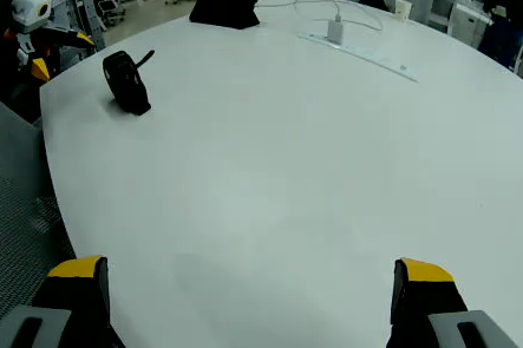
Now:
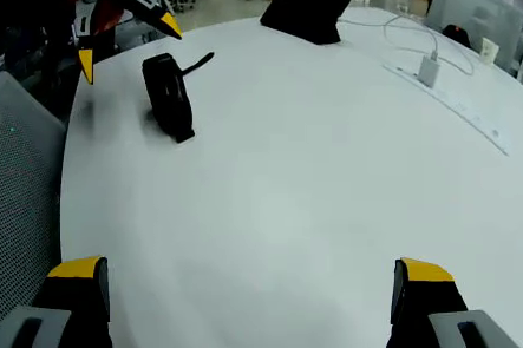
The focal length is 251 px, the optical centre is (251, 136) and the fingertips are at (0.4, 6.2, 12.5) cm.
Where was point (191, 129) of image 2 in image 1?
[148, 103]
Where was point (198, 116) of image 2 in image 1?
[150, 97]
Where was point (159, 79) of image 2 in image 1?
[120, 69]
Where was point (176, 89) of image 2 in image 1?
[133, 75]
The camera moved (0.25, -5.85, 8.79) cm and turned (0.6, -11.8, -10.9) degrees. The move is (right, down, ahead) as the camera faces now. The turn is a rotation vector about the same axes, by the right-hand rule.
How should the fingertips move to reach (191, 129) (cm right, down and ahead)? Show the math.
Same point in image 1: (148, 103)
Lens distortion: too large to triangulate
Estimated depth ≈ 29.9 cm
Right of the camera = (x - centre x) × depth / focal length = (191 - 251) × 29.9 / 251 = -7.1 cm
Down from the camera = (y - centre y) × depth / focal length = (129 - 136) × 29.9 / 251 = -0.8 cm
Offset = (right, down, depth) - fingertips = (-7.1, -0.8, 29.9) - (0.4, 6.2, 12.5) = (-7.5, -7.0, 17.4) cm
Between the fingers? no
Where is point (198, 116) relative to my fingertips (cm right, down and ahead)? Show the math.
Same point in image 1: (150, 97)
Lens distortion: too large to triangulate
Estimated depth ≈ 32.6 cm
Right of the camera ≈ -7.0 cm
Down from the camera ≈ -2.7 cm
Offset = (right, down, depth) - fingertips = (-7.0, -2.7, 32.6) - (0.4, 6.2, 12.5) = (-7.4, -8.9, 20.1) cm
Between the fingers? no
